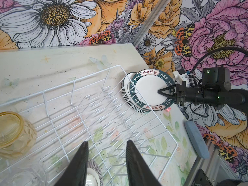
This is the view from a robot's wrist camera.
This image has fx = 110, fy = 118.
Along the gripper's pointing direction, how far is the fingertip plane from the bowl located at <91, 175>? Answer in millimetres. About 76 millimetres.
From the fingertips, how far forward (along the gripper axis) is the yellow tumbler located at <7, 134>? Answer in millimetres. About 84 millimetres.
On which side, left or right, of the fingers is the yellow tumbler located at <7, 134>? Left.
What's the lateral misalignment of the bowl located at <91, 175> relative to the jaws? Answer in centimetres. Left by 3.6 centimetres.
